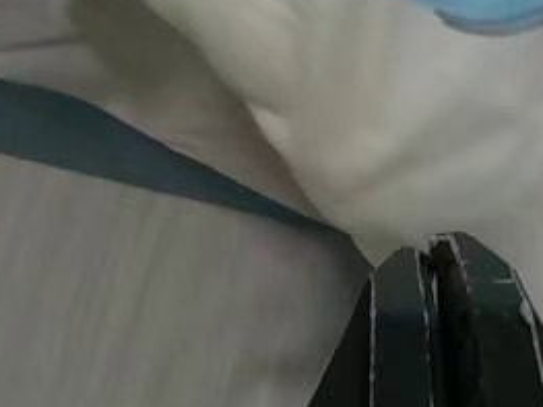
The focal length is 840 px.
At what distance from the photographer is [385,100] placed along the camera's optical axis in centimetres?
14.6

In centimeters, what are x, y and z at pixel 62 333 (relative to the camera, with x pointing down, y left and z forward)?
(9.1, 14.4, 62.3)

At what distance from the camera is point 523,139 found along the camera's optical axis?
140mm

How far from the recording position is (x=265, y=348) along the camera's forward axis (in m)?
0.599

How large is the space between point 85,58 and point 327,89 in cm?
20.7

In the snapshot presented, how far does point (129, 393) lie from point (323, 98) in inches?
19.20

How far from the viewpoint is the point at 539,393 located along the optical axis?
0.240ft

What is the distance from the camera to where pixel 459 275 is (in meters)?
0.087

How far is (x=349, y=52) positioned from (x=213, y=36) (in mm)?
27

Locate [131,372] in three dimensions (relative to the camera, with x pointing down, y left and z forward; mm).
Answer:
(117, 95, 608)

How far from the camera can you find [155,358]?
60.8cm

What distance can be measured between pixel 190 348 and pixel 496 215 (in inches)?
18.90

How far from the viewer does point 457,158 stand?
5.70 inches

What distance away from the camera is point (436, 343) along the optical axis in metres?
0.085

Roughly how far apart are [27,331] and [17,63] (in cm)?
29.2

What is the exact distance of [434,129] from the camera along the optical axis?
144mm

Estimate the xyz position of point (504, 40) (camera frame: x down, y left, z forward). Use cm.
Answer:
(-2.7, -3.9, 13.8)

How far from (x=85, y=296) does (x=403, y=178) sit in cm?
50.8
